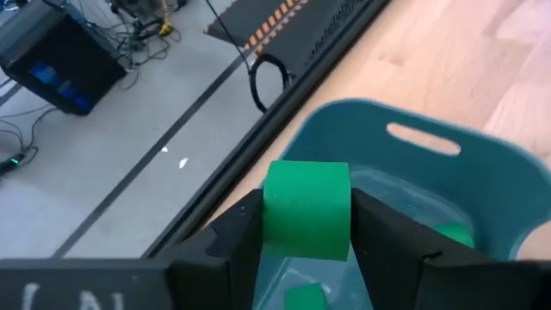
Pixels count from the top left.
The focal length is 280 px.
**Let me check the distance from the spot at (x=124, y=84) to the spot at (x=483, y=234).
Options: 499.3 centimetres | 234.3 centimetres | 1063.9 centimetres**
234.3 centimetres

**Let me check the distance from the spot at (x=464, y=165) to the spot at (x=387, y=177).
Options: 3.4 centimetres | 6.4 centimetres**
6.4 centimetres

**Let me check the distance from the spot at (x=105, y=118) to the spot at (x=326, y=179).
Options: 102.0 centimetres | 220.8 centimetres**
220.8 centimetres

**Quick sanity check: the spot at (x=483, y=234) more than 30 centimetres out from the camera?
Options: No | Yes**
No

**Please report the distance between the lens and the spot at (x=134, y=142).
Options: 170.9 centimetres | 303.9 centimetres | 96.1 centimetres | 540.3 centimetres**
170.9 centimetres

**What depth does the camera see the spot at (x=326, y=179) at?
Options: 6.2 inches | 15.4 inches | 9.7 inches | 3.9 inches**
3.9 inches

